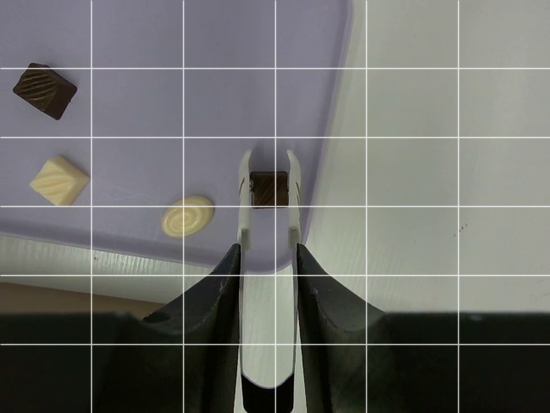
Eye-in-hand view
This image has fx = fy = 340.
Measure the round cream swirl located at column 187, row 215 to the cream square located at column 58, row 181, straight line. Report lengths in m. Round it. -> roughly 0.09 meters
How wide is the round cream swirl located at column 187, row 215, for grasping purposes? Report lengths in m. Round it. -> Approximately 0.03 meters.
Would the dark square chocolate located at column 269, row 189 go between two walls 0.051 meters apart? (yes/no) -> Yes
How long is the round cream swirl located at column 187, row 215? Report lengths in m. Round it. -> It's 0.04 meters long.
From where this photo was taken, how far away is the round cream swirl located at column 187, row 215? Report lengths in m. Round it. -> Somewhere near 0.23 meters.
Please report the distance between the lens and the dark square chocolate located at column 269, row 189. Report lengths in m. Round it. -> Roughly 0.23 meters.
